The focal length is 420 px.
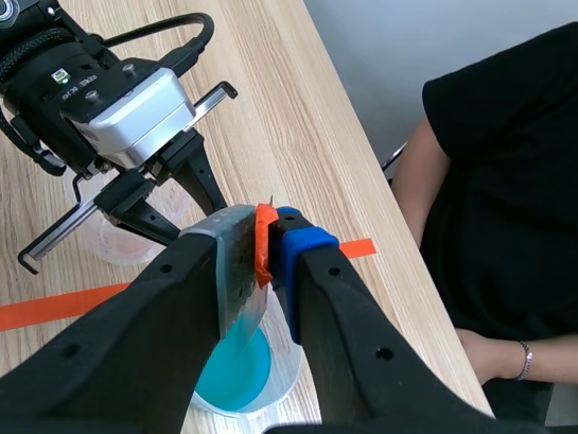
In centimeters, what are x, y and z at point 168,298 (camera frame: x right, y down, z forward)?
(-2.3, 1.6, 8.1)

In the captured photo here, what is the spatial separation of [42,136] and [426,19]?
0.737 metres

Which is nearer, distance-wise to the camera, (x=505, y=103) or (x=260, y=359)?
(x=260, y=359)

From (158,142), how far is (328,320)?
14.0cm

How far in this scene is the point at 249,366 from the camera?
356mm

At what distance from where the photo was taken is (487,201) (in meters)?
0.596

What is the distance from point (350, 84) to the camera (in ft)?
3.048

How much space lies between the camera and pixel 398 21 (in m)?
0.790

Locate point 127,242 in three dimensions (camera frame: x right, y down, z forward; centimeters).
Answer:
(-14.7, 2.3, 38.4)

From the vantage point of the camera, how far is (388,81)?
89.1cm

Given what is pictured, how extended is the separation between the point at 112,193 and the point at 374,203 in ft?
1.145

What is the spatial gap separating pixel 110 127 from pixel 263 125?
348mm

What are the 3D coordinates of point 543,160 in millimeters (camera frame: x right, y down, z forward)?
(340, -75, 538)

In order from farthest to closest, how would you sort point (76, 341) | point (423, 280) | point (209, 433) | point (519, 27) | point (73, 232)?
point (519, 27), point (423, 280), point (73, 232), point (209, 433), point (76, 341)

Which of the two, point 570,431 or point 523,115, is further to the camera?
point 570,431

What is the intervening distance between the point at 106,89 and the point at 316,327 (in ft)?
0.512

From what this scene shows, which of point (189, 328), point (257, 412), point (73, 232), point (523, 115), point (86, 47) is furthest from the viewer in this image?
point (523, 115)

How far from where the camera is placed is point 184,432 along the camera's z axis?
333 millimetres

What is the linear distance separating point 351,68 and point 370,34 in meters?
0.089

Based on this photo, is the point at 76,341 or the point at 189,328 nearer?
the point at 76,341

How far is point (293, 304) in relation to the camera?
10.7 centimetres

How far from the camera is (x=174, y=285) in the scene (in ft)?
0.273

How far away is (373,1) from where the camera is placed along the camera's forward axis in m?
0.775
